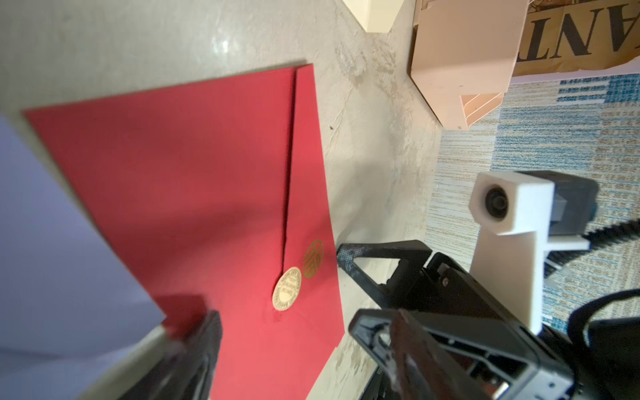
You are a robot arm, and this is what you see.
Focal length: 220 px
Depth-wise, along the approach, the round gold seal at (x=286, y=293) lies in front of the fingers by 35 millimetres.
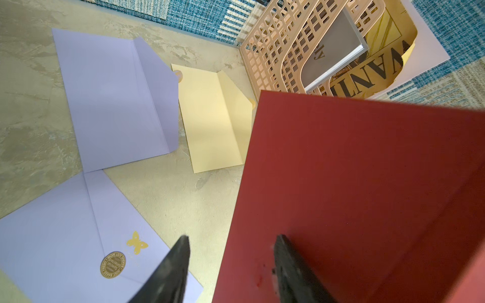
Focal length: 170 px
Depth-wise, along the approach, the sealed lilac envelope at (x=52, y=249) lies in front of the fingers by 51 millimetres.
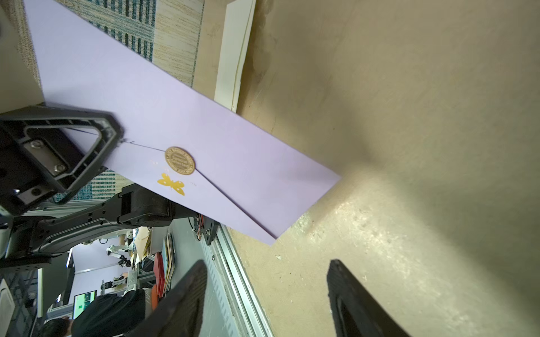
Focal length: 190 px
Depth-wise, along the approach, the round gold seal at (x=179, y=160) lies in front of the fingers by 74 millimetres.
